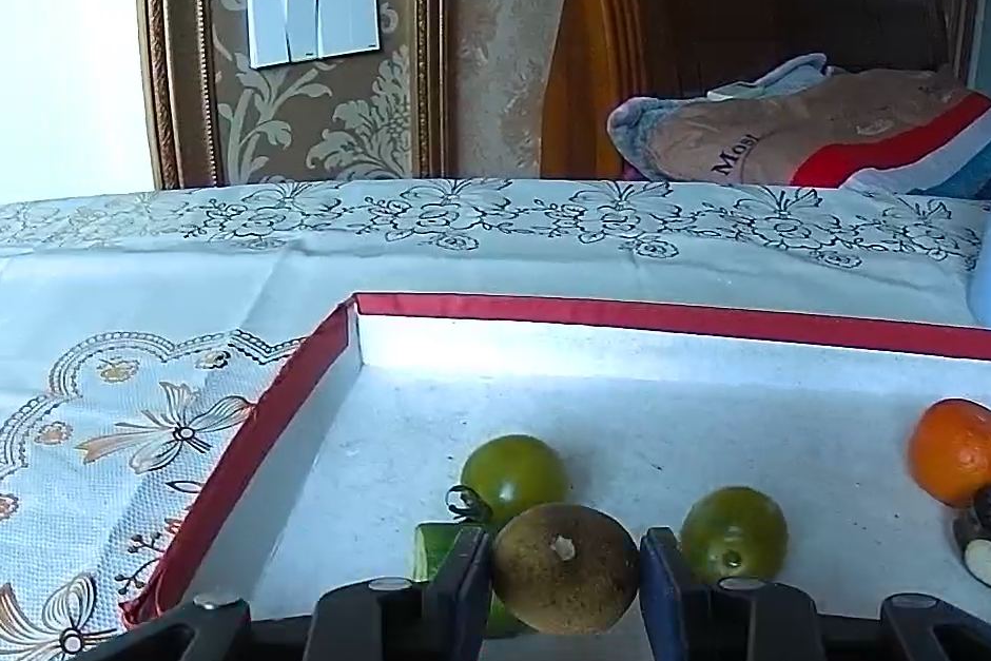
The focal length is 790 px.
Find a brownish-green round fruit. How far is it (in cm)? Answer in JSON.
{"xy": [563, 567], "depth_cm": 13.9}
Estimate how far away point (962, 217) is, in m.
0.59
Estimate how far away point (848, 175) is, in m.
1.01
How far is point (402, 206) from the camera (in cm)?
53.3
